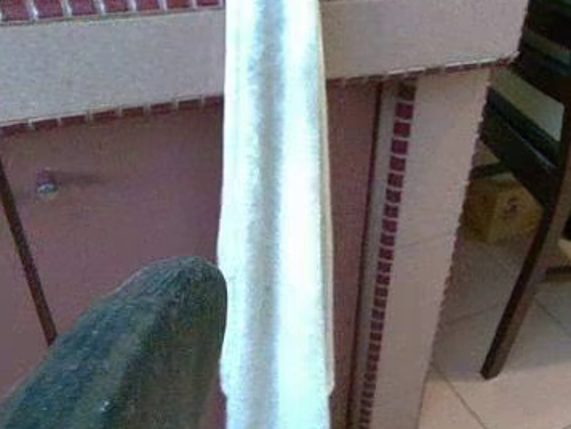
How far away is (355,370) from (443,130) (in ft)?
1.260

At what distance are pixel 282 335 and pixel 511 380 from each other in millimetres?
626

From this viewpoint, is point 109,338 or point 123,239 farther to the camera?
point 123,239

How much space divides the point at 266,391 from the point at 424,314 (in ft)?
0.899

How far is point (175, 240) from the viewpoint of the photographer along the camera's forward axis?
0.605 m

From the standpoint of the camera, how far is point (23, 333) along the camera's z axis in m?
0.601

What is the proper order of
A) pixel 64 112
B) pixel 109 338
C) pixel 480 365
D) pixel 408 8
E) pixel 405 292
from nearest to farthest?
pixel 109 338 < pixel 64 112 < pixel 408 8 < pixel 405 292 < pixel 480 365

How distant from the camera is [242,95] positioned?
456mm

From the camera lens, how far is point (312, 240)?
507 mm

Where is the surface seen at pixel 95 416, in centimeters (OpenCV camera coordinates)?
(-1.8, 1.9, 6.3)

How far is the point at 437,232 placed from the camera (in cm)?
71.8

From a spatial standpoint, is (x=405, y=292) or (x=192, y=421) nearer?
(x=192, y=421)

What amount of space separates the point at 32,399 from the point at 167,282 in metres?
0.025

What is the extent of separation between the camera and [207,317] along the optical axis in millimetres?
94

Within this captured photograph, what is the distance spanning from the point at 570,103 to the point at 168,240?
1.598 ft

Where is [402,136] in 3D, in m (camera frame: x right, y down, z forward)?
(0.114, -0.075, 0.620)

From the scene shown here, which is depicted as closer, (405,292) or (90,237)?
(90,237)

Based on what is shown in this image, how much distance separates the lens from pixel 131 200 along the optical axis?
56.5 centimetres

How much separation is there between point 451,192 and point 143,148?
1.086 ft

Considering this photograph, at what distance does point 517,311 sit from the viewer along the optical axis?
0.951 m

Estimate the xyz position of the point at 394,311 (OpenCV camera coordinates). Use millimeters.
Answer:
(133, 119, 774)

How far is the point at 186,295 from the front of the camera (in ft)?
0.284

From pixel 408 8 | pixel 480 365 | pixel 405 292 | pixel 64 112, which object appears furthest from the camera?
pixel 480 365
